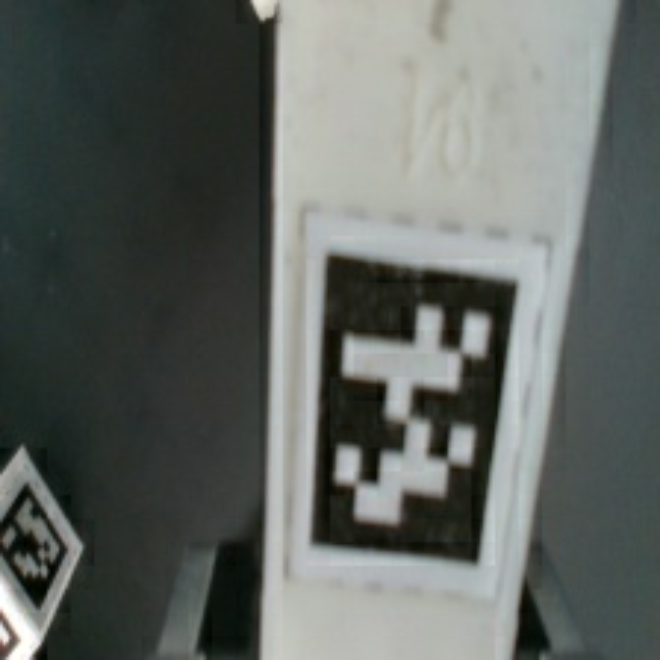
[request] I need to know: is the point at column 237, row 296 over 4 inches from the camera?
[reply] yes
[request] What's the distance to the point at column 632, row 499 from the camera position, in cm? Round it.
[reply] 19 centimeters
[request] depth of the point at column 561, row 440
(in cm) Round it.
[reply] 18 centimeters
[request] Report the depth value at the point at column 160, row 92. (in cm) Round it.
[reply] 15 centimeters
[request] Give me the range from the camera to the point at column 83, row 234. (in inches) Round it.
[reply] 6 inches
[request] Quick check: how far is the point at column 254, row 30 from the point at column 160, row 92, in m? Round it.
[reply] 0.03 meters
